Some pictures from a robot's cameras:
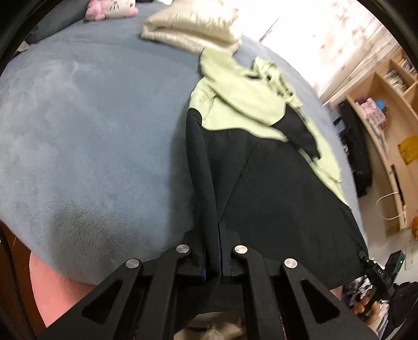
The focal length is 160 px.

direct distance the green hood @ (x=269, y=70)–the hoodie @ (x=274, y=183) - 53.8 cm.
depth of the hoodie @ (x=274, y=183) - 23.6 cm.
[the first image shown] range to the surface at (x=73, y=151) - 12.6 cm.
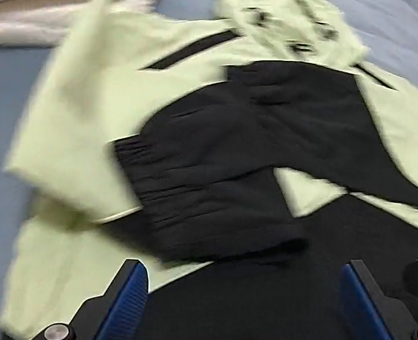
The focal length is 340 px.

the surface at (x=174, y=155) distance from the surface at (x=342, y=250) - 15.4 cm.
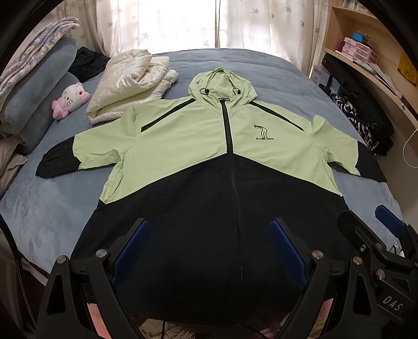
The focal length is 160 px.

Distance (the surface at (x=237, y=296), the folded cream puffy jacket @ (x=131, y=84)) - 57.6 cm.
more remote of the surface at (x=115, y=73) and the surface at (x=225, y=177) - The surface at (x=115, y=73).
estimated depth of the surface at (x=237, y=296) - 19.1 cm.
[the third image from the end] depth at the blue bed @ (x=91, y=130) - 14.7 cm.
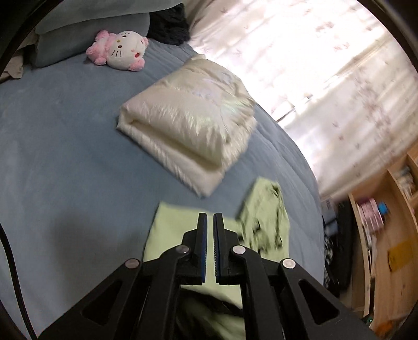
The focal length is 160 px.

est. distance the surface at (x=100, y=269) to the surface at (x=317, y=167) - 149.5 cm.
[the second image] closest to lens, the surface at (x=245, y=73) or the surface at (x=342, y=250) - The surface at (x=342, y=250).
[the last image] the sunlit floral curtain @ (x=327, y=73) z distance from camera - 70.8 cm.
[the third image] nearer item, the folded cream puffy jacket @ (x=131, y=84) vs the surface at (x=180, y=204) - The surface at (x=180, y=204).
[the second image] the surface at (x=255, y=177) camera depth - 25.7 cm.
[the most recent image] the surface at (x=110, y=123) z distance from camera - 30.9 cm.
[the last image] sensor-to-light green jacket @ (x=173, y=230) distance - 28.6 cm.
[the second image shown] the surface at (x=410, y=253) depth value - 27.1 cm.
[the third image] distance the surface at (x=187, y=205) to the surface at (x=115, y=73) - 51.4 cm.
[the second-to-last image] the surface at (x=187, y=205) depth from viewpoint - 28.2 cm.
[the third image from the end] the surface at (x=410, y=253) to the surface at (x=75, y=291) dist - 28.1 cm.
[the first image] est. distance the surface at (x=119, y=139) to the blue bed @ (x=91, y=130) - 4.0 cm.
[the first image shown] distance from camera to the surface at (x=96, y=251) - 10.6 cm.
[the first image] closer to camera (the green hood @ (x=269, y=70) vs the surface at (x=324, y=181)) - The surface at (x=324, y=181).
